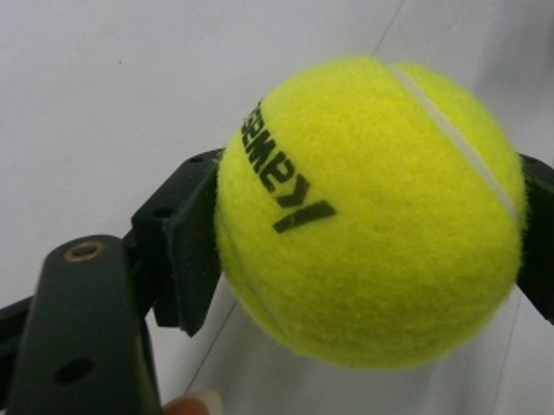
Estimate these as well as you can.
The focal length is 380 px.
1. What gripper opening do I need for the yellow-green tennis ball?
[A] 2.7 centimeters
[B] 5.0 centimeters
[B] 5.0 centimeters
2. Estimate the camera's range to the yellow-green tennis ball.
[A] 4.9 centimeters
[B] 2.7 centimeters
[A] 4.9 centimeters
